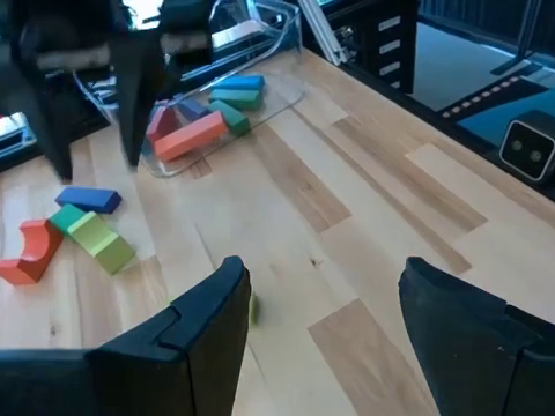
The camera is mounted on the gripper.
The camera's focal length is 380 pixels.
Q: The point at (28, 108) — depth? I need it in cm.
A: 22.8 cm
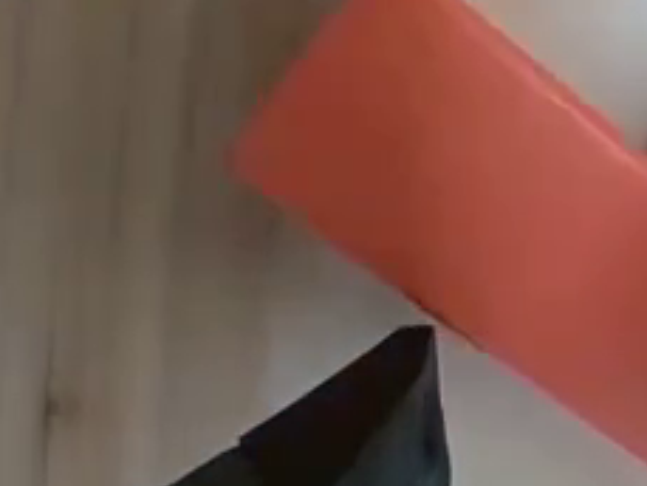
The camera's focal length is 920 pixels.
Q: The point at (142, 173) — depth? I need it in cm.
A: 11.3 cm
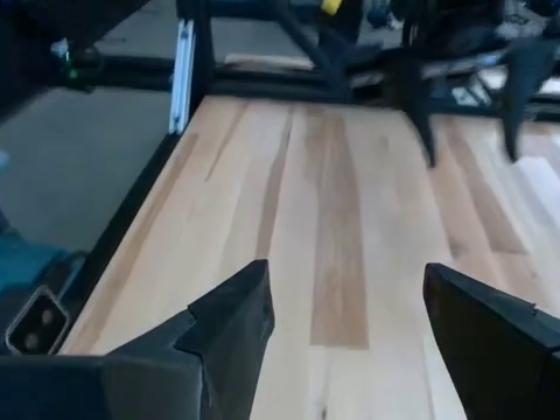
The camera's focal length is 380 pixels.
Q: The point at (124, 170) — depth? I need it in cm.
A: 185.5 cm
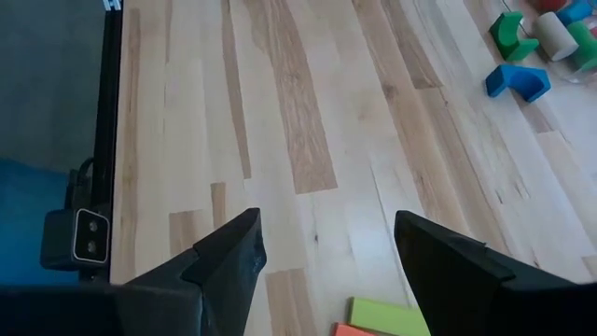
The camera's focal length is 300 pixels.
Q: The point at (356, 128) — depth? I need it in cm.
A: 36.0 cm
